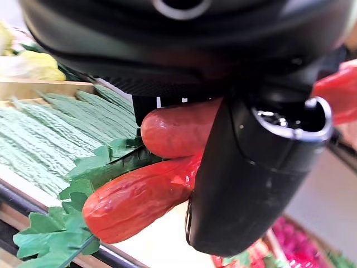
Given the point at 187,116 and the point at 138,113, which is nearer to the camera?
the point at 187,116

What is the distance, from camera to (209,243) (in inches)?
3.22

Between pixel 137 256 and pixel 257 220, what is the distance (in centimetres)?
19.6

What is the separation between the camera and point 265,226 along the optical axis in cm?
7.0

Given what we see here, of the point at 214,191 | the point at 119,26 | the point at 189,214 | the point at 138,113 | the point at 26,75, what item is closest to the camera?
the point at 119,26

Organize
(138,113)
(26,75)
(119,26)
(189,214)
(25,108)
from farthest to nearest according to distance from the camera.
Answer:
(26,75) > (25,108) > (138,113) > (189,214) > (119,26)

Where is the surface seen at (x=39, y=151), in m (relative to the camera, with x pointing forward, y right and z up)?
(0.247, -0.212, -0.016)

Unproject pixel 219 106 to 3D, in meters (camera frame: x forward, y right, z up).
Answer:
(0.064, 0.013, 0.013)

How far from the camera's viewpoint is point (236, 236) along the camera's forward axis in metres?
0.074

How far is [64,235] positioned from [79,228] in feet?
0.036

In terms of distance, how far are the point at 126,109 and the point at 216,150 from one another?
57.3 cm

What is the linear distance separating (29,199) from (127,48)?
228 mm

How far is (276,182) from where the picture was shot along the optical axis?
0.056 metres

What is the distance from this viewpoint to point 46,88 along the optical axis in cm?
41.9

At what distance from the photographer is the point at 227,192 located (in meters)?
0.062

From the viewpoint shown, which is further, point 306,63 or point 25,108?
point 25,108

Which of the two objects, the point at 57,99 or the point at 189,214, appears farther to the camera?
the point at 57,99

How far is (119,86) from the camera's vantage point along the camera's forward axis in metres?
0.071

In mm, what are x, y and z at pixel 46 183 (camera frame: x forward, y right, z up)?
(216, -178, -55)

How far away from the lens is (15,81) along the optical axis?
0.343 meters

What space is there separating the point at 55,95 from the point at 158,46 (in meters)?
0.510

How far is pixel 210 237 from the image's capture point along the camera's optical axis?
0.259 ft
